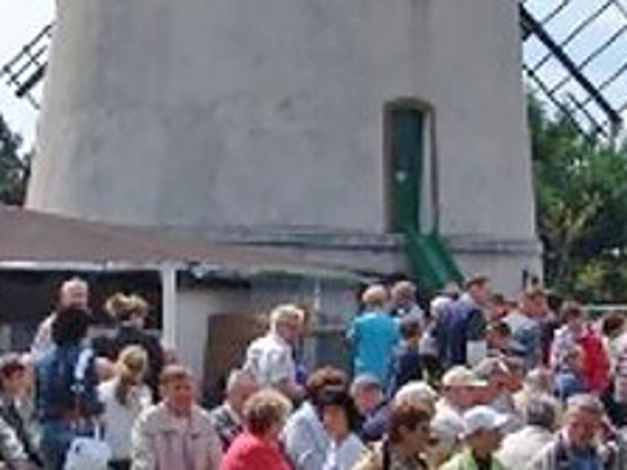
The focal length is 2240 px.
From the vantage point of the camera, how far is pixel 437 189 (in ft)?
101

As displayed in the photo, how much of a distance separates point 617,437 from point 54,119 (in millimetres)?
18105

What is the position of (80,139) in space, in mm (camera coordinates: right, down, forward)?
(-3179, -1303, 30488)

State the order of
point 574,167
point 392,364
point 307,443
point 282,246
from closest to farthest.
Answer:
point 307,443
point 392,364
point 282,246
point 574,167

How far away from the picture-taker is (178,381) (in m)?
13.8

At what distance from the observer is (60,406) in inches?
583

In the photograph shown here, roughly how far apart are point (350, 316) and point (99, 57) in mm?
5217

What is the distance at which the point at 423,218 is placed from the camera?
30774 millimetres

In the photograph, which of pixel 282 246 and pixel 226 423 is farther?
pixel 282 246

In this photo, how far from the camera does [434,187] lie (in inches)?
1209

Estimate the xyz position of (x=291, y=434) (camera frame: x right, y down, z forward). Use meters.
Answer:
(-0.14, 1.24, 13.90)

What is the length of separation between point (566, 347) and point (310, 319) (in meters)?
4.24

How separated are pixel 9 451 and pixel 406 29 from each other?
54.5 ft

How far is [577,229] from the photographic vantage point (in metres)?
56.0

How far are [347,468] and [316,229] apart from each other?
52.7 ft

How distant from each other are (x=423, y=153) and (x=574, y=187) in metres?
26.8

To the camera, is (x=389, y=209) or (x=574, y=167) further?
(x=574, y=167)

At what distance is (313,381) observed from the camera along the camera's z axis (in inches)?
557

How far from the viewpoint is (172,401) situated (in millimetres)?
13797

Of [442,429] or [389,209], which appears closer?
[442,429]

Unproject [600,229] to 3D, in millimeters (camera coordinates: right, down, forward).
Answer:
(7337, -142, 57717)

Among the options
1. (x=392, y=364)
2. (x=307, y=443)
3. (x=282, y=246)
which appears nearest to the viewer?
(x=307, y=443)

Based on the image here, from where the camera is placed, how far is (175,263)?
2264cm
